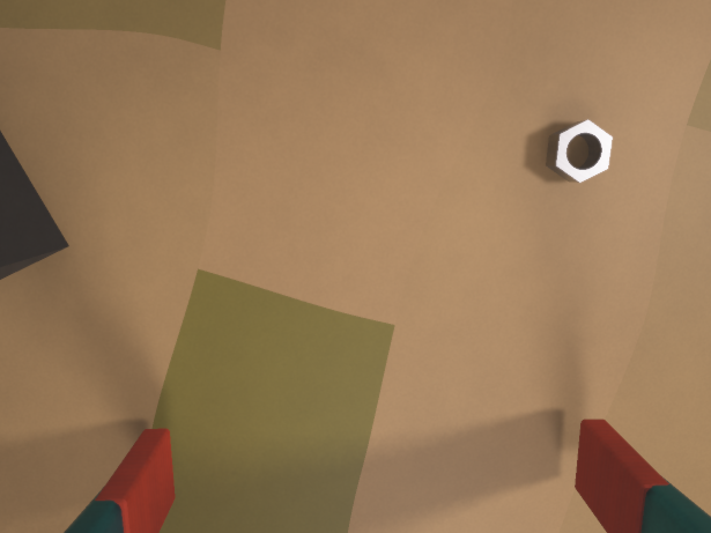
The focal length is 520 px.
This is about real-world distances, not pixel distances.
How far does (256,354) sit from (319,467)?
0.121 feet

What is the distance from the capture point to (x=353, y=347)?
0.457 ft

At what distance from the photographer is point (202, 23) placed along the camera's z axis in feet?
0.403

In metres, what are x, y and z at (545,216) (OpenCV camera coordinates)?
(0.049, -0.013, 0.135)

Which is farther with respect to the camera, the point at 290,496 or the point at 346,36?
the point at 290,496

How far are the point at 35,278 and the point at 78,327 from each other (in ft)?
0.053

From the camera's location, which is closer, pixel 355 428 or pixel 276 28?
pixel 276 28

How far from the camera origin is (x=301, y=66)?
0.126 m

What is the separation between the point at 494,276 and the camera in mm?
137

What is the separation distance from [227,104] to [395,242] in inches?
2.10

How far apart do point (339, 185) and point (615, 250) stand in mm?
74

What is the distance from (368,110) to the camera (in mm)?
128

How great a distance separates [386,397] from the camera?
143 mm

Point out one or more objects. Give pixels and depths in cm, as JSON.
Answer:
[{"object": "nut", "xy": [594, 156], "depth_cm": 12.9}]

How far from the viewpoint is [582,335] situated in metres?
0.142

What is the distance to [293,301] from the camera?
0.136m

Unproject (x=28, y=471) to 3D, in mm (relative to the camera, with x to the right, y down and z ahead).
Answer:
(-88, 55, 142)
